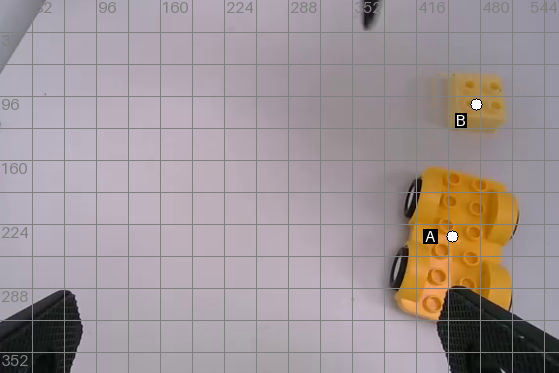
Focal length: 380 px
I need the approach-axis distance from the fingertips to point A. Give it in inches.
Approximately 4.7 in

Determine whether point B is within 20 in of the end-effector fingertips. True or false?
True

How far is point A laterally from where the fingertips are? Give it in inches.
4.7 in right

